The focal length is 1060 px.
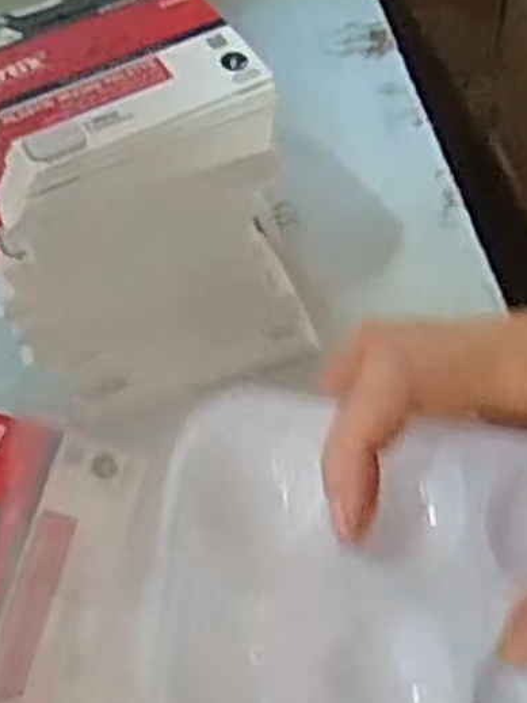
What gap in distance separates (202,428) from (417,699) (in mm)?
86

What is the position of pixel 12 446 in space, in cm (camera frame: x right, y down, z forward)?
(-9.7, 3.6, 41.4)

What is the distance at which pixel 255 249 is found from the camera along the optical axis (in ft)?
1.39

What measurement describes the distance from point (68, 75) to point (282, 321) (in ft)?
0.45

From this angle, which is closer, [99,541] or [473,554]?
[473,554]

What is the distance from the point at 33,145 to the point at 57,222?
0.095 feet

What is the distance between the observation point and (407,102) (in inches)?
21.92

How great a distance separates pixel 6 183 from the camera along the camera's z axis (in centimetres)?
36.3

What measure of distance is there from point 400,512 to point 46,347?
0.588 feet

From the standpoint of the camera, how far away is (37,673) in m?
0.37

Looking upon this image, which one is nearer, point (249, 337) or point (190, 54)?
point (190, 54)

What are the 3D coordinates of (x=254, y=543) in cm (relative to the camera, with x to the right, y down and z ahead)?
(-0.3, 4.6, 27.2)

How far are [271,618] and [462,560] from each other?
5.4 cm

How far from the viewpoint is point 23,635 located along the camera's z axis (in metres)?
0.37

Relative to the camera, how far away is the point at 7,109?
37.0cm

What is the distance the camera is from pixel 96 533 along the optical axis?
397 millimetres

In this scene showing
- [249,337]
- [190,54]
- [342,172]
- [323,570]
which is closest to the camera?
[323,570]

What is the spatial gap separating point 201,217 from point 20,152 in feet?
0.24

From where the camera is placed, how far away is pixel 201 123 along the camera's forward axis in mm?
375

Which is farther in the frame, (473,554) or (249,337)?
(249,337)

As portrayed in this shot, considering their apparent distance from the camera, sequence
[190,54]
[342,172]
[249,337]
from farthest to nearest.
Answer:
[342,172] → [249,337] → [190,54]

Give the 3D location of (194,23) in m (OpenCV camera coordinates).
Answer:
(-0.027, -0.129, 0.403)

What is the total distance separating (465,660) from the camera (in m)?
0.29
